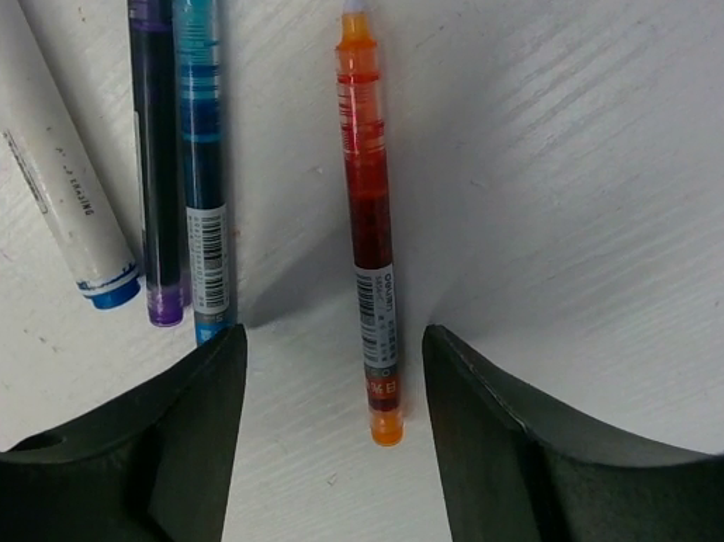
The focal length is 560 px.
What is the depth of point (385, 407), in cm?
15.3
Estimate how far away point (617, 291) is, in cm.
13.8
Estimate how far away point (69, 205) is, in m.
0.130
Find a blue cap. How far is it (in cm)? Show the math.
Pixel: (107, 301)
Edge pixels: (94, 304), (139, 287)
Apparent size = √((139 - 94)² + (304 - 287)²) = 48 px
True size ≈ 1.2 cm
Depth = focal length × true size / apparent size = 560 × 1.2 / 48 = 14.0 cm
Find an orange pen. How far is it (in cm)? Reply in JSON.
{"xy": [357, 49], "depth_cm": 11.3}
